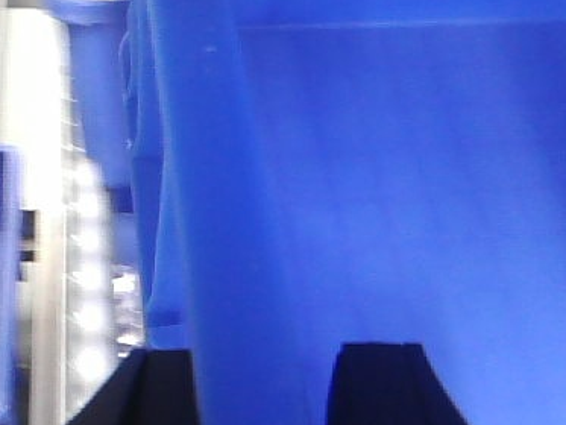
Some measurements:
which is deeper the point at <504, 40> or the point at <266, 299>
In this photo, of the point at <504, 40> and the point at <266, 299>, the more distant one is the point at <504, 40>.
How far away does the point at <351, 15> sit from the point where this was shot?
The estimated depth of the point at <351, 15> from the camera is 35.3 cm.
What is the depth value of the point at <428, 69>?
The depth at the point at <428, 69> is 35.1 cm.
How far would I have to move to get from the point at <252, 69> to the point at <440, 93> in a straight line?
The vector from the point at <252, 69> to the point at <440, 93> has a length of 8.8 cm.
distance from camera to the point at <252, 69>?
Measured from the camera, the point at <252, 69> is 35.0 cm away.
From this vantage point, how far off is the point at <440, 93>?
Relative to the camera, the point at <440, 93> sits at a depth of 34.6 cm.
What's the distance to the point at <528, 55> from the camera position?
The point at <528, 55> has a depth from the camera of 36.6 cm.
